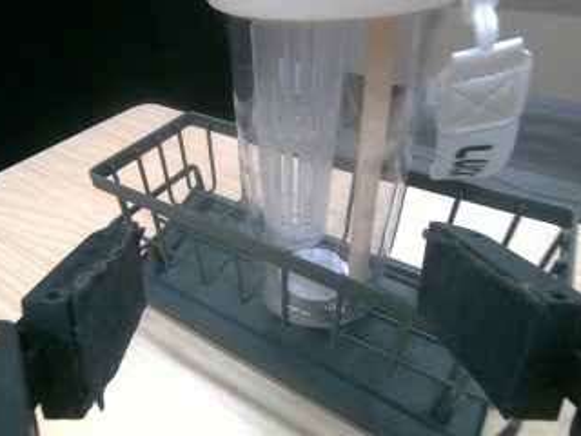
(1) Which way, left or right in the camera's view, would the bottle seen at [324, 171] move if kicked on the side turned toward the white strap tag seen at [476, 109]?
Solution: Left
(2) Shifting my gaze from the bottle seen at [324, 171] to the white strap tag seen at [476, 109] in this shot, do my eyes move right or left?
Solution: Right
